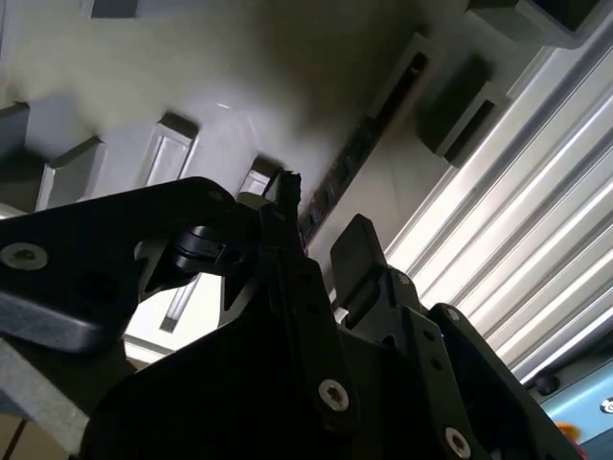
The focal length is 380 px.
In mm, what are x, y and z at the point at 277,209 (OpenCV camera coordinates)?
(-9, -6, 118)

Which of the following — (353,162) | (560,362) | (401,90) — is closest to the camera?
(401,90)

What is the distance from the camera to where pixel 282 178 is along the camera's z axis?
0.448 ft

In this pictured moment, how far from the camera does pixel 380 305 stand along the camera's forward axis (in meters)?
0.11

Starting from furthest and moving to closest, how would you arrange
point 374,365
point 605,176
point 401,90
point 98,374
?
point 605,176
point 401,90
point 374,365
point 98,374

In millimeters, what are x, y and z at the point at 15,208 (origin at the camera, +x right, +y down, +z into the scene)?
(-125, -9, 161)

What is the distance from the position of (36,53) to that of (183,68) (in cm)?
6.3

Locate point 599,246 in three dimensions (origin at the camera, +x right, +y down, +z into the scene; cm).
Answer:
(17.8, 1.1, 22.7)

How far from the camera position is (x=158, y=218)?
8.9 centimetres

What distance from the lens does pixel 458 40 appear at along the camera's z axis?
164 millimetres

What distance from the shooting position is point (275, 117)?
0.584 ft

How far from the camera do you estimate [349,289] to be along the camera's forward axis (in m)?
0.13

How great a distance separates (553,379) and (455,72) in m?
0.24

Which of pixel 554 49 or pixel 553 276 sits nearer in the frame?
pixel 554 49

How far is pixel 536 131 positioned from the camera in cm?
19.2

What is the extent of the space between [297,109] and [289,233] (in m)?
0.09

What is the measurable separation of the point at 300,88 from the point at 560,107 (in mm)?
130

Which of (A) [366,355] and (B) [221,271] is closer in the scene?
(A) [366,355]

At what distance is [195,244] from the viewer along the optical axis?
0.10m

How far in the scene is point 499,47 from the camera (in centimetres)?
16.6

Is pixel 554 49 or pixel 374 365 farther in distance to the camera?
pixel 554 49

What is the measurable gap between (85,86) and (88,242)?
129 millimetres

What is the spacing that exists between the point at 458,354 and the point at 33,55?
202 millimetres
